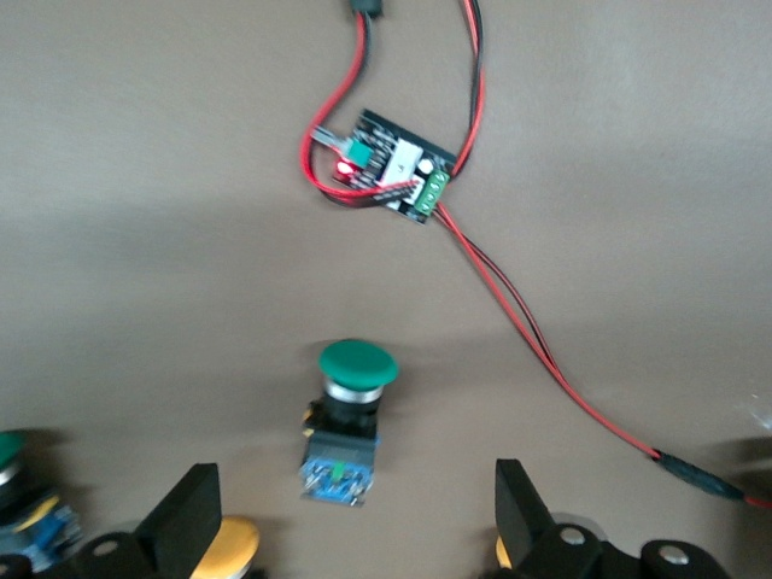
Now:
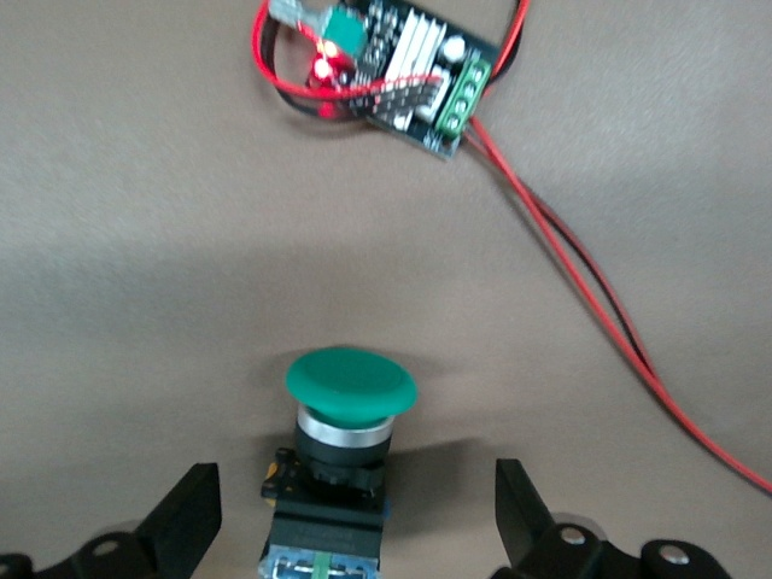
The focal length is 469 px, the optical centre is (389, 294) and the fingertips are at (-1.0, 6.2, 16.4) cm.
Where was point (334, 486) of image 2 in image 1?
[346, 424]
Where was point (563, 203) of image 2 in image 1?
[496, 252]
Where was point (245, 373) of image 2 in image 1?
[291, 354]
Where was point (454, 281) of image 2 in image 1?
[425, 301]
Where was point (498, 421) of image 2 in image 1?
[451, 386]
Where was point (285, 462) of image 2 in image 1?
[315, 410]
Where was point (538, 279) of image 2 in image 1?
[479, 300]
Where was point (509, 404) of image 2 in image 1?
[458, 376]
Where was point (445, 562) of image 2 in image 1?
[415, 471]
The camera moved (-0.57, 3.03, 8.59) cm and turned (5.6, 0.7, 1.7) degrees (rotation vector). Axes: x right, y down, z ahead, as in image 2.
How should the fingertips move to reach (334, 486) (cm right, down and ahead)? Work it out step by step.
Match in image 1: (346, 424)
Lens distortion: small
Corrected for the turn = (346, 424) rotated by (-5.6, -0.7, -1.7) degrees = (343, 476)
Disparity in y = 476 - 486 = -10 px
Pixels from centre = 476 - 294 = 182 px
Depth = (focal length × move down - pixels from centre × move ahead) / disparity = (469 × 3.03 - 182 × 8.59) / (-10) = (1421.07 - 1563.38) / (-10) = -142.31 / (-10) = 14.2 cm
Right of the camera = (x - centre x) × depth / focal length = (334 - 389) × 14.2 / 469 = -1.7 cm
Down from the camera = (y - centre y) × depth / focal length = (486 - 294) × 14.2 / 469 = 5.8 cm
From the fingertips = (right, down, depth) - fingertips = (-1.7, 5.8, 14.2) - (-1.0, 6.2, 16.4) = (-0.7, -0.4, -2.2) cm
Between the fingers? yes
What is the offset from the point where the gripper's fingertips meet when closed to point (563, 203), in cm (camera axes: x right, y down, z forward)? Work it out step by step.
Match in image 1: (496, 252)
Lens distortion: small
Corrected for the turn = (496, 252) rotated by (-5.6, -0.7, -1.7) degrees = (489, 295)
Disparity in y = 295 - 203 = 92 px
Pixels from centre = 295 - 294 = 1 px
Depth = (focal length × move down - pixels from centre × move ahead) / disparity = (469 × 3.03 - 1 × 8.59) / 92 = (1421.07 - 8.59) / 92 = 1412.48 / 92 = 15.4 cm
Right of the camera = (x - centre x) × depth / focal length = (563 - 389) × 15.4 / 469 = 5.7 cm
Down from the camera = (y - centre y) × depth / focal length = (203 - 294) × 15.4 / 469 = -3.0 cm
From the fingertips = (right, down, depth) - fingertips = (5.7, -3.0, 15.4) - (-1.0, 6.2, 16.4) = (6.7, -9.2, -1.0) cm
Between the fingers? no
